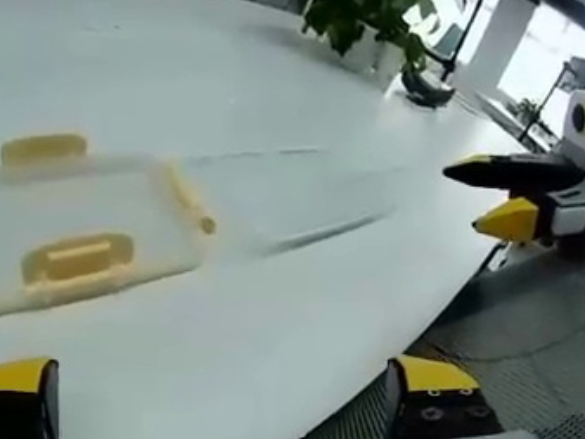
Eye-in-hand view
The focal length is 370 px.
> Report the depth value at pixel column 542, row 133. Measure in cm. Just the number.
308.0
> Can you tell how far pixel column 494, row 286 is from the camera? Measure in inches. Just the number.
13.9
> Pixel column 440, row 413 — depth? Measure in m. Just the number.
0.080
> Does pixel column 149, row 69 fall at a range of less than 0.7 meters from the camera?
yes
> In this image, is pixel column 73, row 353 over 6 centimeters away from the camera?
yes
